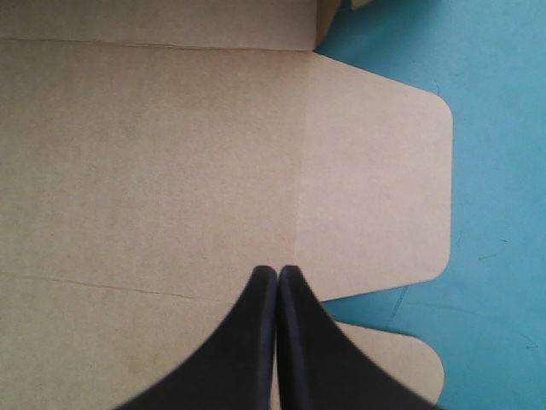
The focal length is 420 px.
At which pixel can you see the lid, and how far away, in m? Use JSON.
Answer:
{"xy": [128, 171], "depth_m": 0.297}

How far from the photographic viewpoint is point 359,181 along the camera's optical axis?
283 millimetres

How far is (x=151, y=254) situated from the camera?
28.6 cm

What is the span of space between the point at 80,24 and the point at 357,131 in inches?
8.94

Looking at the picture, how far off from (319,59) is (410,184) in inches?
4.26

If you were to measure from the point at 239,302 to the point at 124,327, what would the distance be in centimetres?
21.4

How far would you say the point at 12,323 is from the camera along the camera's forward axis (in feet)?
0.947

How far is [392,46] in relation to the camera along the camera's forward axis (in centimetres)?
30.0

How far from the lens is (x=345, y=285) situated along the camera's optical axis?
27.2 centimetres

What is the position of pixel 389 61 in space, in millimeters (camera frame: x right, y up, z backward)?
(83, 87, -298)

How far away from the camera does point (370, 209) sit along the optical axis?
279 mm

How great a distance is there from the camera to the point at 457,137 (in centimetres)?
28.2

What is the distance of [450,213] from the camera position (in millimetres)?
274

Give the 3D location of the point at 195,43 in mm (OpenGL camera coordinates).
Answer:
(-56, 104, -311)

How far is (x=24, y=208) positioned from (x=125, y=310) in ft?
0.348
